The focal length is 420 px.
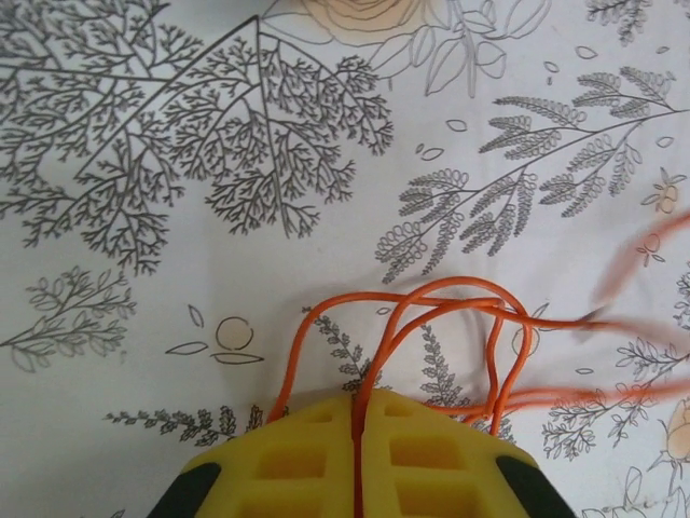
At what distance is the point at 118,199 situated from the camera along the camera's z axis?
8.2 cm

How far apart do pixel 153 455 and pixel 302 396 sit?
31 millimetres

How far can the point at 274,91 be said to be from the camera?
9.1 cm

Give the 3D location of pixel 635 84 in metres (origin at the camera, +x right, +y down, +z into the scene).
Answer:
(0.084, -0.051, 0.121)

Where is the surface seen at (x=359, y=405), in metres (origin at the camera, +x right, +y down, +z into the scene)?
(0.002, 0.029, 0.083)

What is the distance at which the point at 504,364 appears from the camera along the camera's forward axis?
107mm

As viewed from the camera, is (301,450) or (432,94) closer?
(301,450)

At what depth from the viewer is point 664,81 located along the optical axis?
124mm

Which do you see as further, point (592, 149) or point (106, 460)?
point (592, 149)

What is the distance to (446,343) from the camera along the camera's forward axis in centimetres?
10.2

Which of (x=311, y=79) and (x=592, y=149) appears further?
(x=592, y=149)

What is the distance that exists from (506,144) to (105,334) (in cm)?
10.2

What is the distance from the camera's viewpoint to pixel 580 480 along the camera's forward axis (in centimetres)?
11.3

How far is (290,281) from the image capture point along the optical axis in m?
0.091

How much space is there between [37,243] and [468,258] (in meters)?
0.092

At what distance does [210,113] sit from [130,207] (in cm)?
2.5

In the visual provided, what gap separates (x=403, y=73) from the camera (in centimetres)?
10.0
